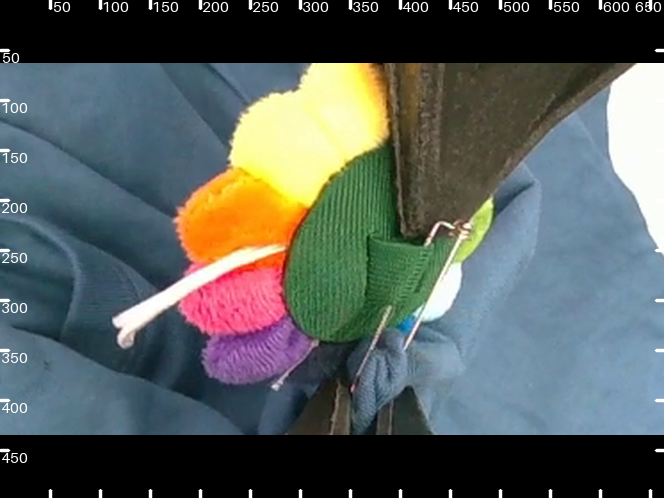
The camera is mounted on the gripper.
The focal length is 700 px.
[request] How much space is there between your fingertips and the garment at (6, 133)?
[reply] It measures 13 cm.
